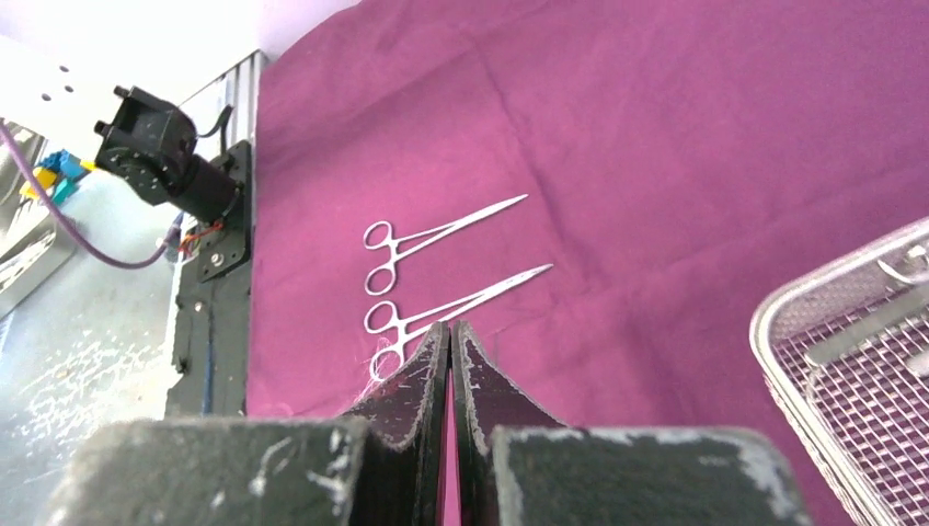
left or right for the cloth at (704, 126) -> Right
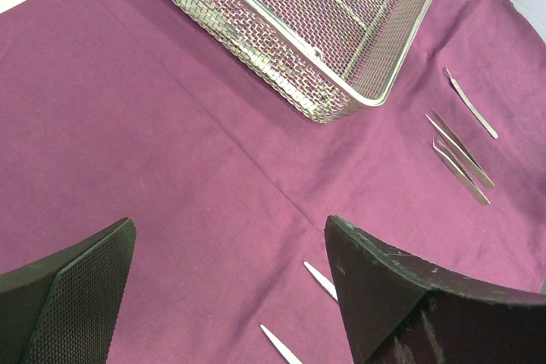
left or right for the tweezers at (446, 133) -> Right
